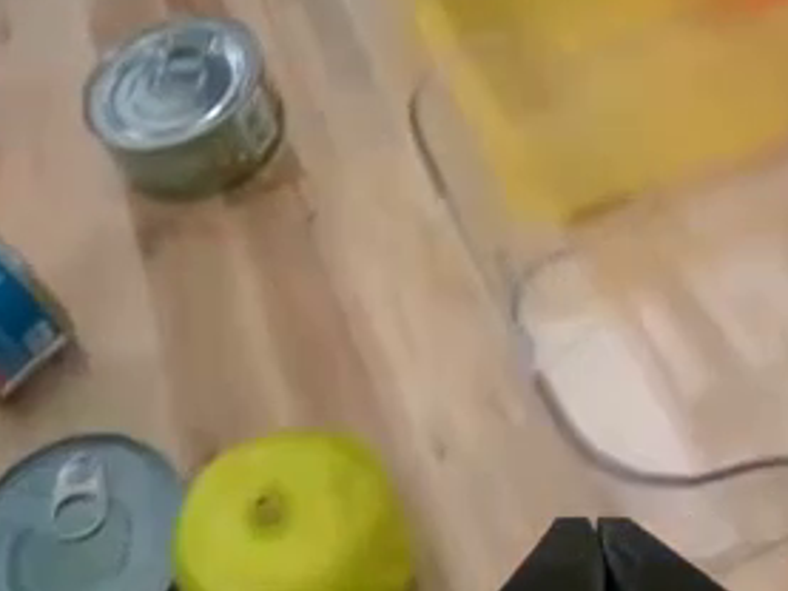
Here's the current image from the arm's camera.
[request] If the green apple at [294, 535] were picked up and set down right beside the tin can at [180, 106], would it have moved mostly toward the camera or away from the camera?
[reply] away from the camera
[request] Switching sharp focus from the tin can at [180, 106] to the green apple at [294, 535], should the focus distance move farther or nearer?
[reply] nearer
